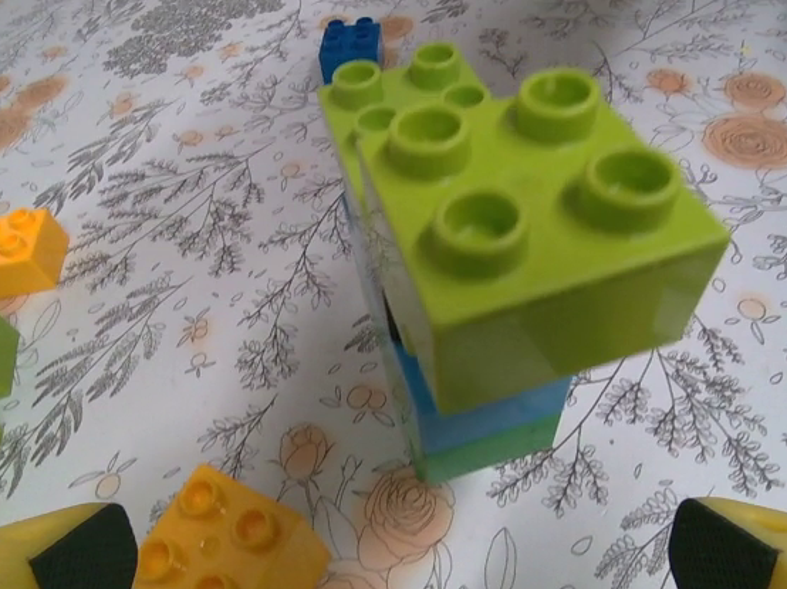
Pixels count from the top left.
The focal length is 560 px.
Exchanging the green block at <529, 253> with the loose orange brick at <222, 558>, does the loose orange brick at <222, 558> travel toward the image's right or left side? right
If this picture were rotated 180 degrees, would the loose orange brick at <222, 558> end up to the right or left of the green block at <529, 253>? right
Suppose both were swapped for identical balls at the same spots. Which ball would appear larger, the loose orange brick at <222, 558> or the green block at <529, 253>? the green block
In pixel coordinates where y counts downward from the top row, which of the green block at <529, 253> or the loose orange brick at <222, 558> has the larger y value? the loose orange brick
